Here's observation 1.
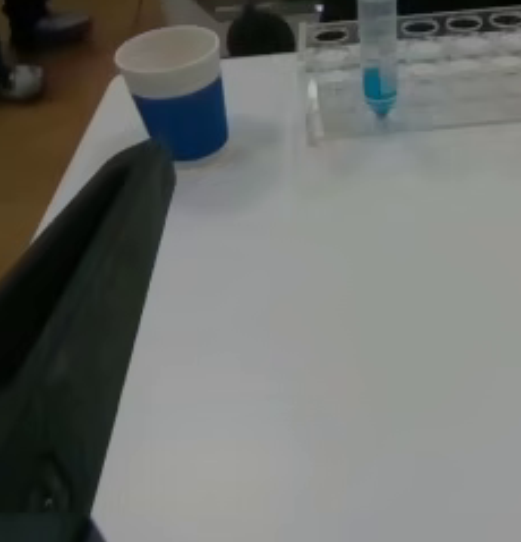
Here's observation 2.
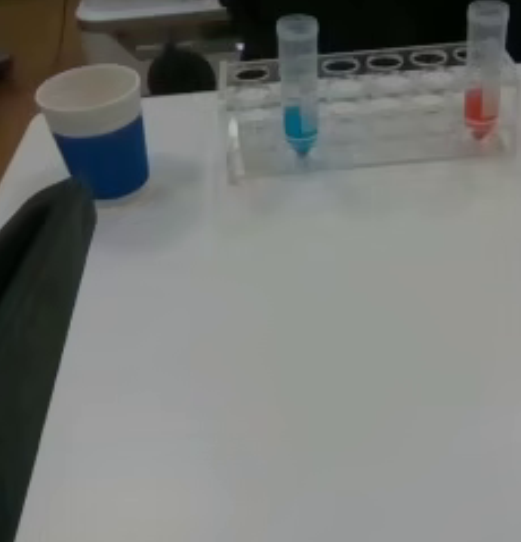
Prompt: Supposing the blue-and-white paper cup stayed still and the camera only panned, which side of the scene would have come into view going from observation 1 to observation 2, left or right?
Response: right

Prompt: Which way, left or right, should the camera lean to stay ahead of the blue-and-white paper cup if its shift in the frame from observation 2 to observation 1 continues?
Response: right

